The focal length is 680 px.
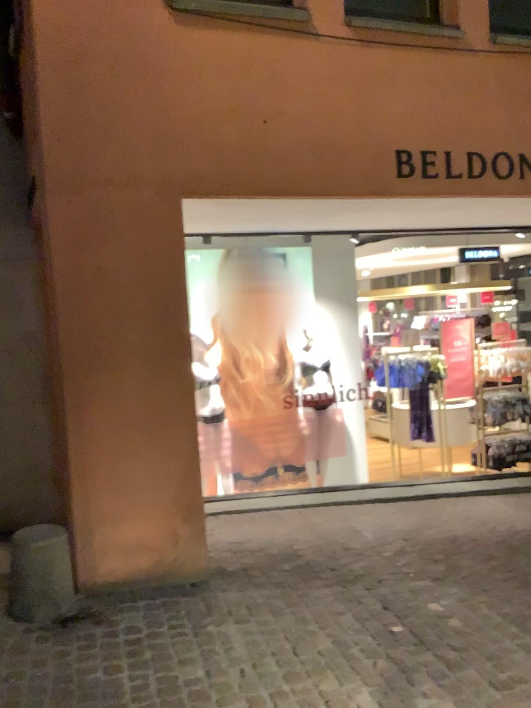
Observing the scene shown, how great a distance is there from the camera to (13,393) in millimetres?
4684

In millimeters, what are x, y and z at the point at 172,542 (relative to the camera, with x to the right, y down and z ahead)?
(-531, 1077, 3859)

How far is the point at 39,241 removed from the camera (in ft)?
12.0

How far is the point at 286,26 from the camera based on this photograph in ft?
13.2

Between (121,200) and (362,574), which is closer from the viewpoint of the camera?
(121,200)

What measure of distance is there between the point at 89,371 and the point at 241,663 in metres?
1.67

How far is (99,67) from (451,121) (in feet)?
7.46

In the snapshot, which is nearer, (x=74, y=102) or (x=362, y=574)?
(x=74, y=102)

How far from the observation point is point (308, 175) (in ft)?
13.5

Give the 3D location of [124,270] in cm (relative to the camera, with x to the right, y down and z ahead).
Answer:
(-77, -46, 372)

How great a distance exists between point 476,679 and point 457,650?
0.24 m

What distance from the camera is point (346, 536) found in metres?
4.74

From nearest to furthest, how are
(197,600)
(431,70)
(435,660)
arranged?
(435,660) → (197,600) → (431,70)

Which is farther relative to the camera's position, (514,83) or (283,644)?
(514,83)

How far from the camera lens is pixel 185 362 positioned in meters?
3.86

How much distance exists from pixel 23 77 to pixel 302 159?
5.66ft

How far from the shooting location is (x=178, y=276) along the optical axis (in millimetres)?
3835

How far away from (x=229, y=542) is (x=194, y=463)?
88 cm

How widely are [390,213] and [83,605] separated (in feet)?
10.1

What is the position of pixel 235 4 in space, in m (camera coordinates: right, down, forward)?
(-0.17, -2.00, 3.89)

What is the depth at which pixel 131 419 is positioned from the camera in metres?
3.75

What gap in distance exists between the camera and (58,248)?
141 inches

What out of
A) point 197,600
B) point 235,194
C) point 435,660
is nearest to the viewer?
point 435,660
